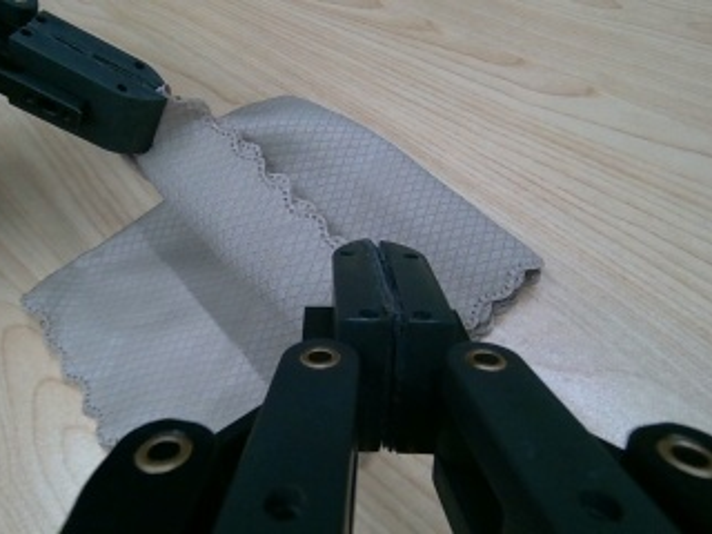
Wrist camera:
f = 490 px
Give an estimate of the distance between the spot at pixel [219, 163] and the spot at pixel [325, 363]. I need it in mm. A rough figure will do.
82 mm
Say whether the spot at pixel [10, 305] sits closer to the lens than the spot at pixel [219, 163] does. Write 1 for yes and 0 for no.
0
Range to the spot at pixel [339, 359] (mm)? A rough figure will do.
67 mm
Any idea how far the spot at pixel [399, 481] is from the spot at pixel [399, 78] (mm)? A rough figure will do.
167 mm
